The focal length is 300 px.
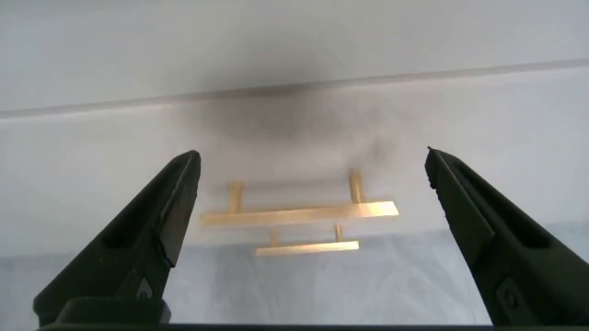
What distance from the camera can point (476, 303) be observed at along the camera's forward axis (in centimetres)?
55.2

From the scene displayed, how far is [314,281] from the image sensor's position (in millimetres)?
599

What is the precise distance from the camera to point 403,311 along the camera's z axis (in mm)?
567

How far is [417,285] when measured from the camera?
22.79 inches

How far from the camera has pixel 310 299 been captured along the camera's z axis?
1.930 feet

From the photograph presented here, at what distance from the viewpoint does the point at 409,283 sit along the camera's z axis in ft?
1.91

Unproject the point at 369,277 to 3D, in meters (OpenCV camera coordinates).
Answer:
(0.150, 0.220, 0.590)

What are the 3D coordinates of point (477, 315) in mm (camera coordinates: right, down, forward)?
(341, 278, 552)

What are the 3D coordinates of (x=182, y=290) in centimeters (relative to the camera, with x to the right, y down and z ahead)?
(-22.7, 25.6, 61.6)

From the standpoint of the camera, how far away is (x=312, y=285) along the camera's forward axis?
596 mm

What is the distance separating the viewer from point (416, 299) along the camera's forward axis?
0.57 meters

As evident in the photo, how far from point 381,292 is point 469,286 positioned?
16.5 cm

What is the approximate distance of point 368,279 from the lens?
59.0 centimetres
